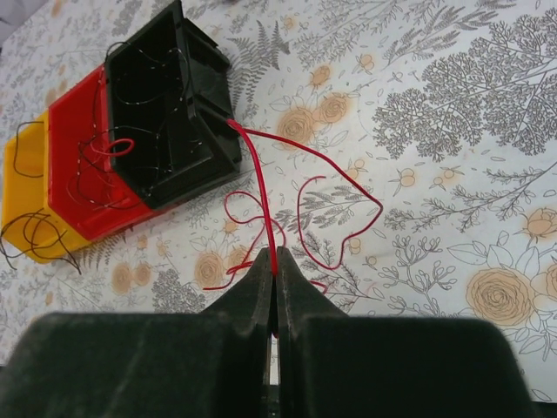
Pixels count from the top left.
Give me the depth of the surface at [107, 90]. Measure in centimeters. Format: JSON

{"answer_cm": 37}

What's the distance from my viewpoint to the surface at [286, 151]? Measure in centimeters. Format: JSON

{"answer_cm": 34}

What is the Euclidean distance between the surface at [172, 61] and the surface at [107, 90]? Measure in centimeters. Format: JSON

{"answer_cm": 8}

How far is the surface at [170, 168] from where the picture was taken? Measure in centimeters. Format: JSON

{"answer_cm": 41}

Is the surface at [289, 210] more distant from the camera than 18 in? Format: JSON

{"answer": false}

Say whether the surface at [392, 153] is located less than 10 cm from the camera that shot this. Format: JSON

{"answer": false}

